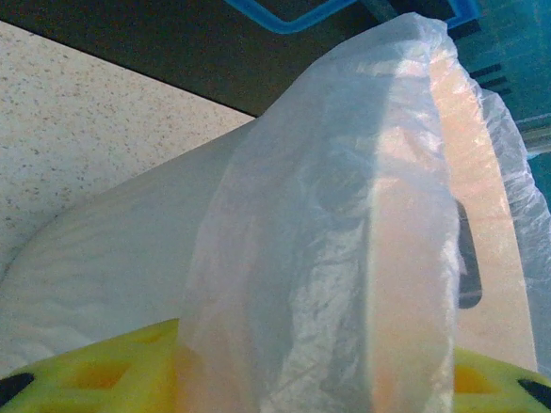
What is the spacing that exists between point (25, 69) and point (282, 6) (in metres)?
0.221

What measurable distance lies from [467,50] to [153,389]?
45.4cm

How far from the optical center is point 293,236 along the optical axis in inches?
2.61

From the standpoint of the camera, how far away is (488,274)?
0.209 metres

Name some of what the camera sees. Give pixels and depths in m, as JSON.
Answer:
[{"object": "bag", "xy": [344, 213], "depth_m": 0.066}]

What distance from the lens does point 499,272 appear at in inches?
8.09

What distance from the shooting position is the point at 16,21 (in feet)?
0.961

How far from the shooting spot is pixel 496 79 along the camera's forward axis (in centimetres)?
47.0

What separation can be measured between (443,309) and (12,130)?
33.5cm

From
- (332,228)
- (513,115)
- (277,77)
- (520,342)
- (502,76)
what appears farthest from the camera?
(513,115)

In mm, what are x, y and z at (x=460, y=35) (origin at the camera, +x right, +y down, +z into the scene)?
(187, -173, 369)

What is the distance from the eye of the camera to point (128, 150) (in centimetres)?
36.3

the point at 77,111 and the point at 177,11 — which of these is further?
the point at 77,111

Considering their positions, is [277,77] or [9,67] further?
[277,77]

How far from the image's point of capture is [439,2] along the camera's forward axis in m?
0.317

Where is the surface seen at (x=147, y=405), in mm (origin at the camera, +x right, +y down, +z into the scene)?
(-22, 34, 61)

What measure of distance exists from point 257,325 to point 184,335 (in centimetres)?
2.0

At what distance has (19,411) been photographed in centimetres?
5.3
